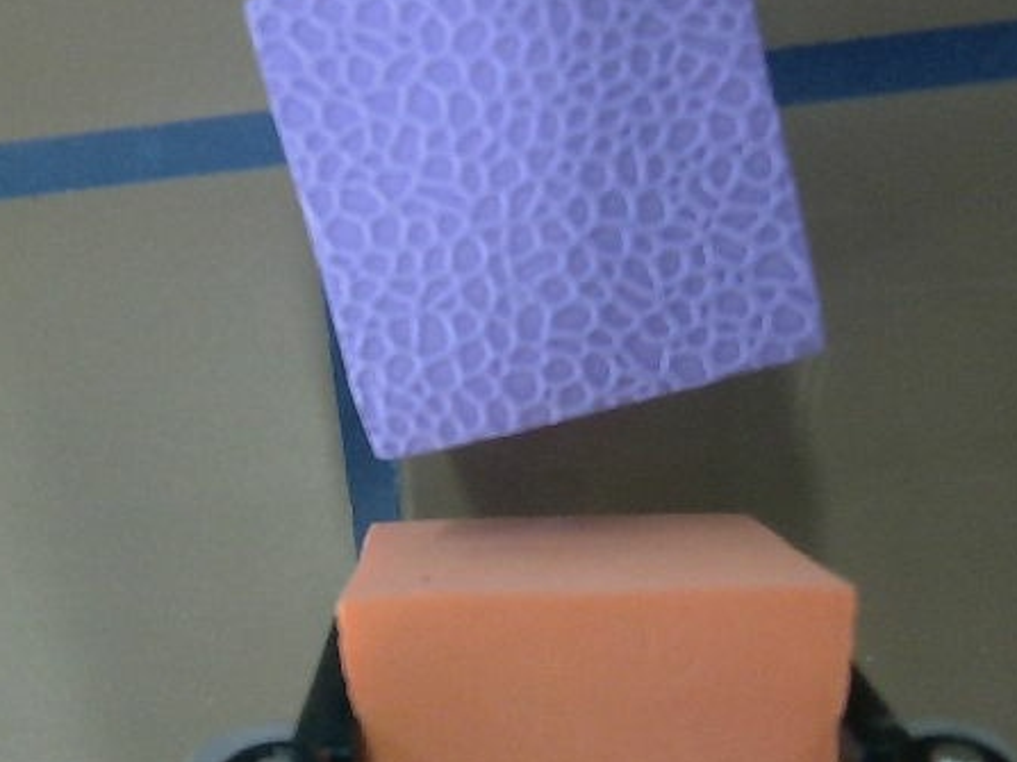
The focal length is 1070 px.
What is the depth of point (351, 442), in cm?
20.2
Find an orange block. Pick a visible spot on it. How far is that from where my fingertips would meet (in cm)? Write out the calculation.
Where the fingertips would meet: at (579, 663), depth: about 15.9 cm
Orange block: at (599, 703), depth: about 12.2 cm
Ahead = object depth - fingertip depth = 12.2 - 15.9 = -3.7 cm
Right of the fingertips: about 0.0 cm
Down from the fingertips: about -0.4 cm
Distance = sqrt(ahead^2 + right^2 + down^2) = sqrt((-3.7)^2 + 0.0^2 + (-0.4)^2) = 3.7 cm
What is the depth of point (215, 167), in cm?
19.5
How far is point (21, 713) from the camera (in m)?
0.214
